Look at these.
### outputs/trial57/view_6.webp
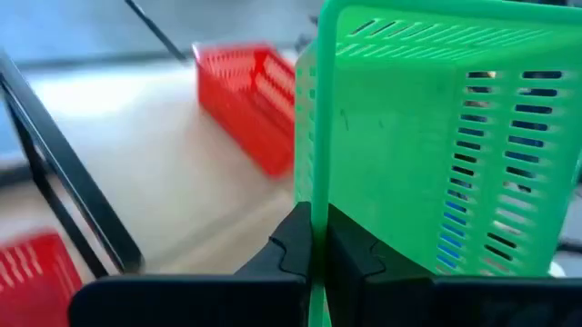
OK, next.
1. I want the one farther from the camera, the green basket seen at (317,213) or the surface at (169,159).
the surface at (169,159)
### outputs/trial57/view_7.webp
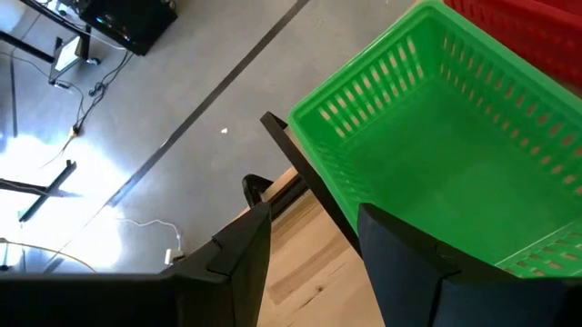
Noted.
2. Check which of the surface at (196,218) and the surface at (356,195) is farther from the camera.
the surface at (196,218)
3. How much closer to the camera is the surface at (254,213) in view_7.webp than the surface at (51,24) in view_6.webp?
170.2 centimeters
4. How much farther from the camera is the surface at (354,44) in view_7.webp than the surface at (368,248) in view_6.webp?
141.3 centimeters
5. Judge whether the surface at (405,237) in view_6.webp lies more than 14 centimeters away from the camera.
yes
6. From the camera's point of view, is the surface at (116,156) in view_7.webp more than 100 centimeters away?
yes
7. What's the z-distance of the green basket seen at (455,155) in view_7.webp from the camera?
19.4 centimeters
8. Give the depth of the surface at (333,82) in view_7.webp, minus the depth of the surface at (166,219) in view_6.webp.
-19.7 centimeters
